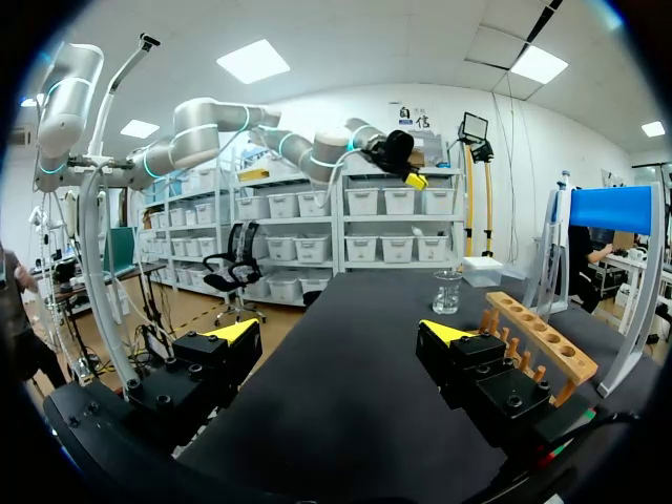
how far away is the spot at pixel (229, 134) from the spot at pixel (488, 245)
Use metres. Number only.
3.53

I'd like to know the distance between the spot at pixel (450, 143) and the spot at pixel (187, 188). Use metres. Number only.
3.38

Nearer to camera: the spot at pixel (488, 245), or the spot at pixel (450, 143)?
spot at pixel (488, 245)

Between the spot at pixel (202, 296) and the spot at pixel (512, 196), what's the distance? Use metres. Number only.
4.12

How far from the camera would you say the spot at pixel (512, 196) is? Use metres. Number only.
1.96

Depth reading at the spot at pixel (229, 134)? Use metres. Number only.
2.64

Is the spot at pixel (280, 70) nearer the camera than the spot at pixel (202, 296), or is it the reverse?
spot at pixel (280, 70)

Checking: how far is the spot at pixel (187, 188) from my camera right now? Use metres. Number only.
2.43

